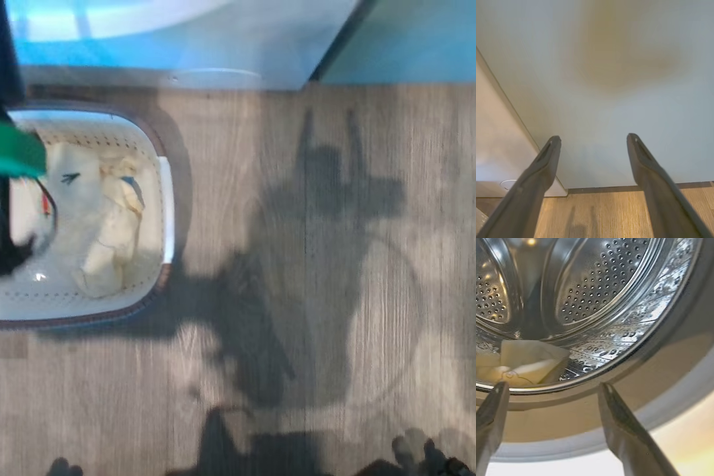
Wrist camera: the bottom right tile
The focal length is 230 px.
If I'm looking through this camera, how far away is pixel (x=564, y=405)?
21.9 cm.
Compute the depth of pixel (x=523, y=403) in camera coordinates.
22.6 cm.
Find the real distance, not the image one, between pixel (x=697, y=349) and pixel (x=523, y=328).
39.3 cm.
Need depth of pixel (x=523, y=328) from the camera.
48.7 cm.
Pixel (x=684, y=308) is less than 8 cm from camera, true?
No.
